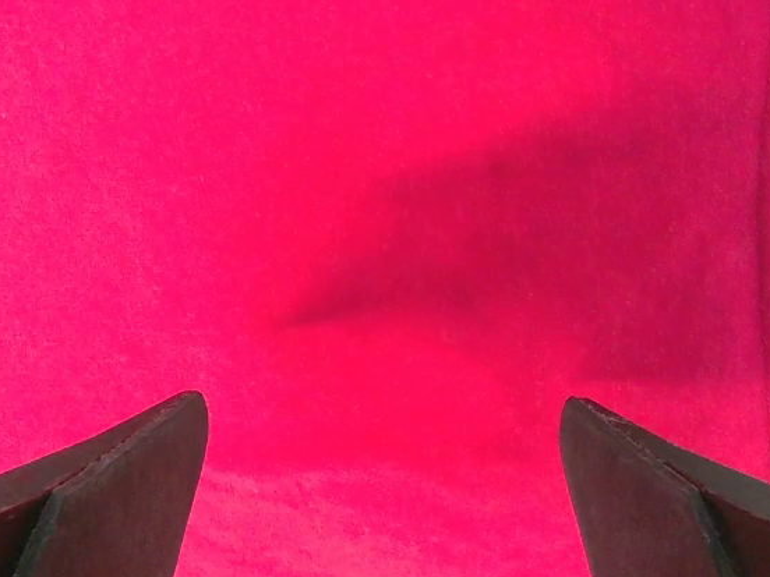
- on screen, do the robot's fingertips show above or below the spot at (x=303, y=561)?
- above
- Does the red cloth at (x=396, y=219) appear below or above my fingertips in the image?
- above
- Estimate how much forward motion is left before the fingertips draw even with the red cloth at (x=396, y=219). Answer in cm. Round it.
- 3 cm
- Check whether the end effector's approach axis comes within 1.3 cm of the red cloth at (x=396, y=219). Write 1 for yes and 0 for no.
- 0
